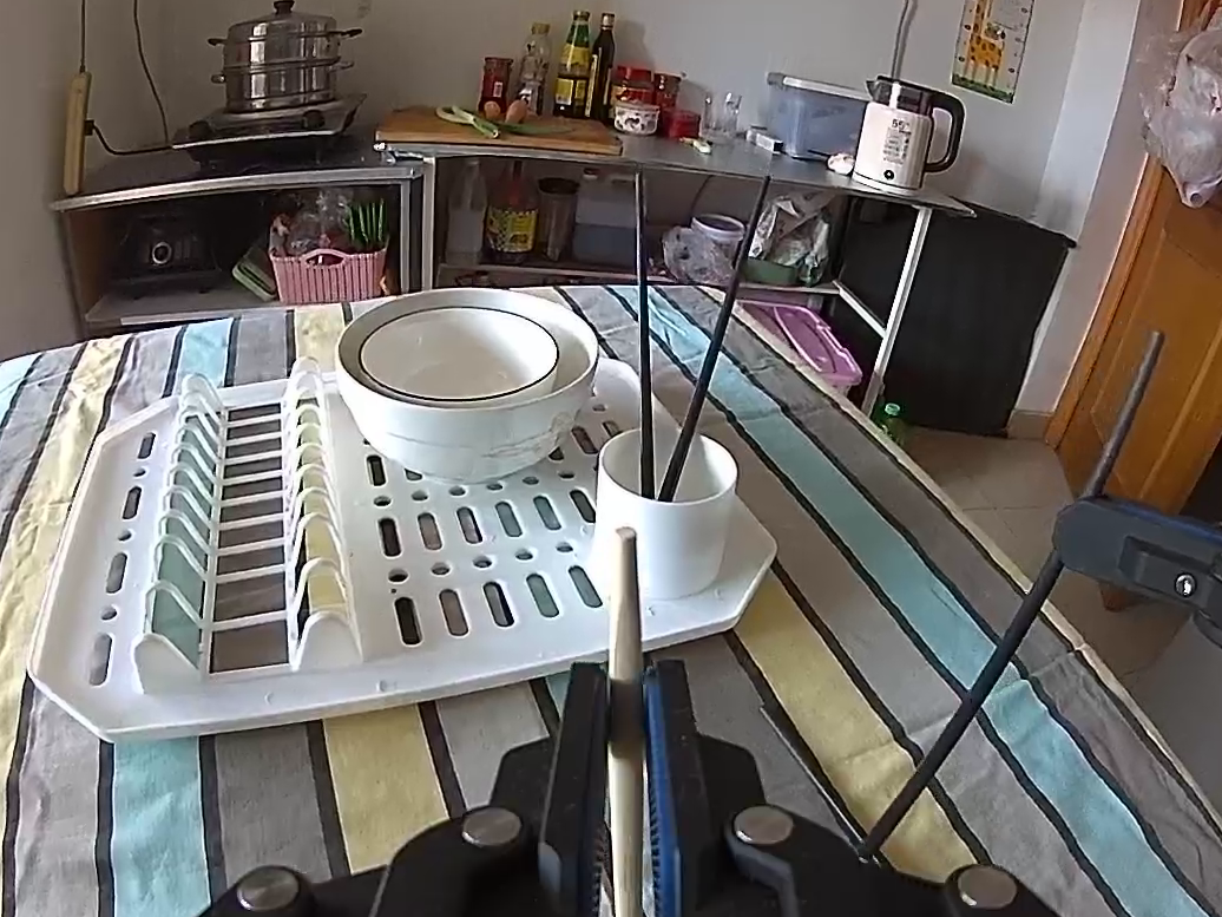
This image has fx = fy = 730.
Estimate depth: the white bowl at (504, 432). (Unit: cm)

Approx. 37.0cm

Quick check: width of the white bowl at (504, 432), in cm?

Approx. 13.7cm

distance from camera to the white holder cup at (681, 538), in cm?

Approx. 33.8cm

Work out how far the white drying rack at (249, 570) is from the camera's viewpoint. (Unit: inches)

Approx. 13.5in

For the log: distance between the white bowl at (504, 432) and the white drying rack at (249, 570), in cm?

Approx. 15.4cm

